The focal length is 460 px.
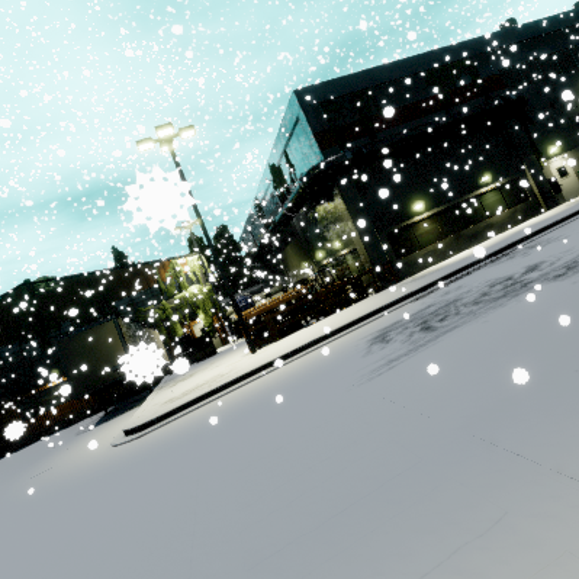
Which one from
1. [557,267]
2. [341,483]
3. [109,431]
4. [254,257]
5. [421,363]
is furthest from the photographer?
[254,257]

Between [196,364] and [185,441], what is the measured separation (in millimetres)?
17322

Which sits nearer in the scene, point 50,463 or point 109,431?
point 50,463

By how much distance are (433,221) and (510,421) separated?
66.5ft

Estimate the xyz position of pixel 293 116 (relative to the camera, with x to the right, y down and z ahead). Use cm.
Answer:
(27, -931, 2389)

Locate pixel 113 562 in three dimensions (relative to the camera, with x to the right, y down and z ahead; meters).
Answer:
(-1.99, 3.11, 6.28)

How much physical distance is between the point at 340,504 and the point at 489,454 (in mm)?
1517

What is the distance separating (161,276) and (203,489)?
3235 cm

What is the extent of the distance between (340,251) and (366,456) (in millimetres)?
21780

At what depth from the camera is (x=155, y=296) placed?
3813 cm

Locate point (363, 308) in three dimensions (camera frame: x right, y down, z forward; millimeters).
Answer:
(2910, 625, 17895)

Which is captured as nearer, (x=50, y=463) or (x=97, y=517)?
(x=97, y=517)

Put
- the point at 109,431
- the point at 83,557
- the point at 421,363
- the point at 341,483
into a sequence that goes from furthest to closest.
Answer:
the point at 109,431, the point at 421,363, the point at 83,557, the point at 341,483

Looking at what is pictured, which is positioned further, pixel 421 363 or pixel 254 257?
pixel 254 257

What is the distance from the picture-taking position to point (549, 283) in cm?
928

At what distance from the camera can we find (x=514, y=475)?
12.6 feet

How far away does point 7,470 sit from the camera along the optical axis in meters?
21.2

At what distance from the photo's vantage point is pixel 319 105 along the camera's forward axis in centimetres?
2277

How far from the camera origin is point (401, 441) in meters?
5.49

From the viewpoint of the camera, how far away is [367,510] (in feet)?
14.7

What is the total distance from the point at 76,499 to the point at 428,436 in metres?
8.07

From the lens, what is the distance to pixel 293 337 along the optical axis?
62.4 ft

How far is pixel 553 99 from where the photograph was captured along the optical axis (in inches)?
992
